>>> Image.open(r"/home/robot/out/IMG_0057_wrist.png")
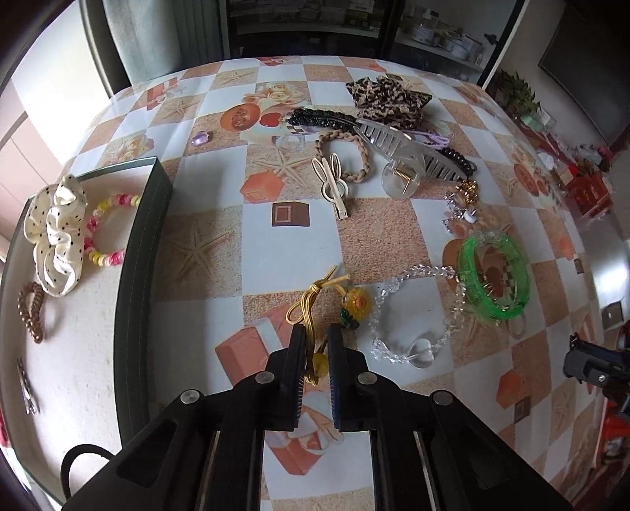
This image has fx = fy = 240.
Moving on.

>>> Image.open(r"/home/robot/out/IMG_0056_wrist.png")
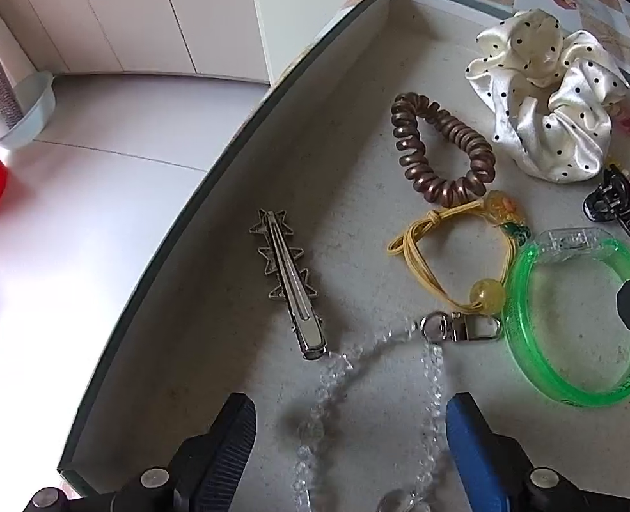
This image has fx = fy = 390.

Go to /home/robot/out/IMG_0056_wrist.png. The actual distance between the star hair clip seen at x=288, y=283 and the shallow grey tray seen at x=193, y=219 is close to 4.1 centimetres.
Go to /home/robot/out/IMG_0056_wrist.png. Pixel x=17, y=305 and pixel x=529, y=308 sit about 111.7 centimetres from each other.
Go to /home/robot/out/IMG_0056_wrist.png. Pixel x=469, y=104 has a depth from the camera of 18.6 centimetres.
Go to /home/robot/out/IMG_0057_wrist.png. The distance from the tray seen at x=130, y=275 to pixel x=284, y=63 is 34.9 centimetres.
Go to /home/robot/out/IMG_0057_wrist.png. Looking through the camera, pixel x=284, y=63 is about 26.2 centimetres away.
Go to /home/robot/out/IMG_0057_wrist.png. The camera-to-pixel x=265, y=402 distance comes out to 7.1 centimetres.
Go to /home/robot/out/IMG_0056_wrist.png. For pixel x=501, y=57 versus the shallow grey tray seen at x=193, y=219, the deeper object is pixel x=501, y=57.
